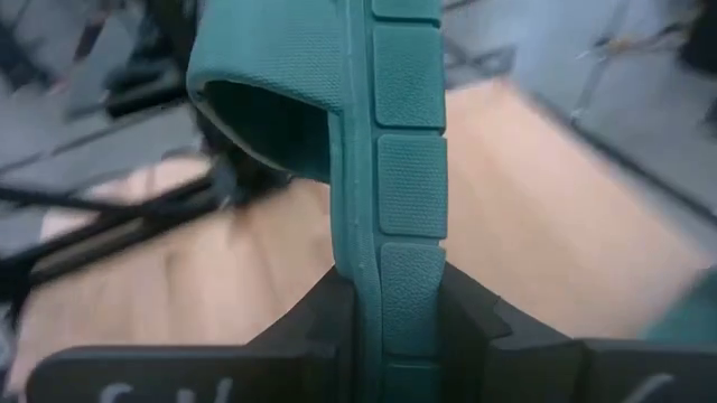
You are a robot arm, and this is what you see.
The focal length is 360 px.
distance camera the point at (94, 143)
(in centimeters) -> 240.0
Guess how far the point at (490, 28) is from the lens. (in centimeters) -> 251.8
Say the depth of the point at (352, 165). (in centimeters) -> 8.6
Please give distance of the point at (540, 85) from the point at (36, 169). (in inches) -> 124.6
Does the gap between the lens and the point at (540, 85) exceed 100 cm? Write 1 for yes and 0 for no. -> 1
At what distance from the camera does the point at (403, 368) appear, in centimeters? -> 8.5
